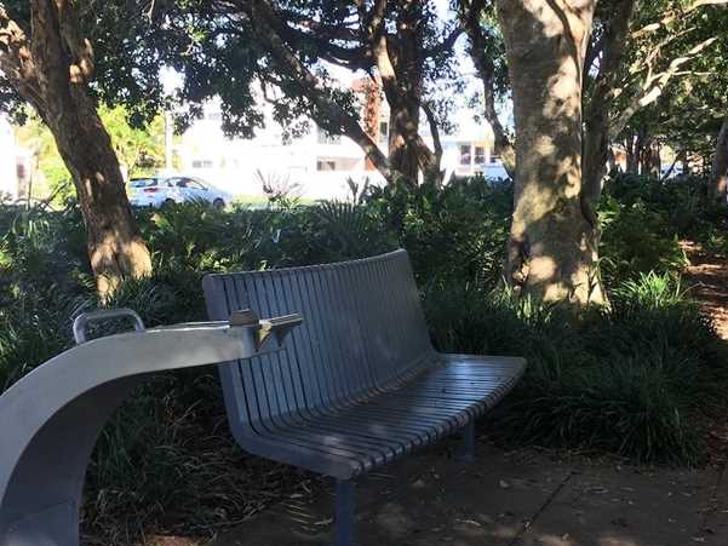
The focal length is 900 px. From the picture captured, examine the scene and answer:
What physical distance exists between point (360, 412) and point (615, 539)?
121 centimetres

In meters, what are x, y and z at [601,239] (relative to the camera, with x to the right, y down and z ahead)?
(2.81, -0.40, 10.54)

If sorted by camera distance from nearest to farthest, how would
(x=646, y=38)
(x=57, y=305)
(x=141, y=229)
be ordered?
1. (x=57, y=305)
2. (x=141, y=229)
3. (x=646, y=38)

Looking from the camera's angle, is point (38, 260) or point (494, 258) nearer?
point (38, 260)

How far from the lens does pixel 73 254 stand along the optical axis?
8305 mm

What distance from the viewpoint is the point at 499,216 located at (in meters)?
10.7

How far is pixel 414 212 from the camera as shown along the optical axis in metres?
9.99

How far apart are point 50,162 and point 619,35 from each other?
4959 cm

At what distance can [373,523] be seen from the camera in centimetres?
388

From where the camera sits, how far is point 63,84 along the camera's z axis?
7.96 meters

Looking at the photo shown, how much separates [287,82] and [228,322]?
15.7 m

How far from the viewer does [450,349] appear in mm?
5765

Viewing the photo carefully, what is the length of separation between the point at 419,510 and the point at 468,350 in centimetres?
189

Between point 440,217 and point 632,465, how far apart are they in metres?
5.39

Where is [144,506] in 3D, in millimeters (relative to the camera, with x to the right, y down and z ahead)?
(-910, 974, 3819)

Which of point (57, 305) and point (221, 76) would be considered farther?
point (221, 76)

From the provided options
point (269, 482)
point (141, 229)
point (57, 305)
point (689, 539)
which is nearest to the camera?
point (689, 539)

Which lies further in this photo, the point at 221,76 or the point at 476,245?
the point at 221,76

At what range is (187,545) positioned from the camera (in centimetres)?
368

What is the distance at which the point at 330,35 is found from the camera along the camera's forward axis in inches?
694

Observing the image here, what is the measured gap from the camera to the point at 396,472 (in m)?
4.53

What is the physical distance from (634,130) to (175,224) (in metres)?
27.9

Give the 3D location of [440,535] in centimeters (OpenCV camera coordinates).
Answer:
(32, 110, 374)
